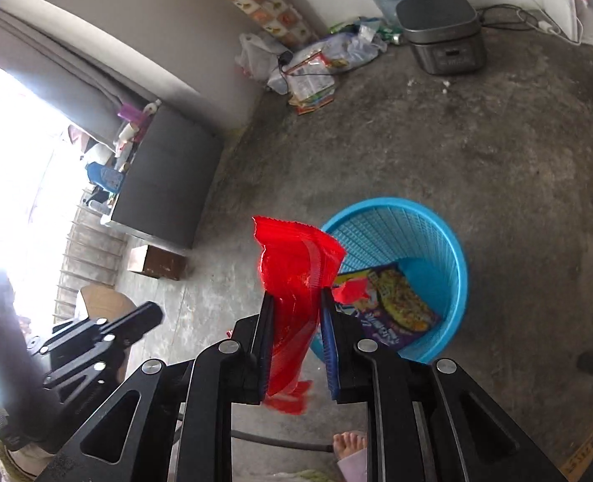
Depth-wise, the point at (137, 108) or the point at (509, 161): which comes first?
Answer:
the point at (509, 161)
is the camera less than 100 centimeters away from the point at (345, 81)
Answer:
yep
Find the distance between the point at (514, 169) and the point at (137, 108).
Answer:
136.2 centimeters
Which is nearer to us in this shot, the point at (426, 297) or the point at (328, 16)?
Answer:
the point at (426, 297)
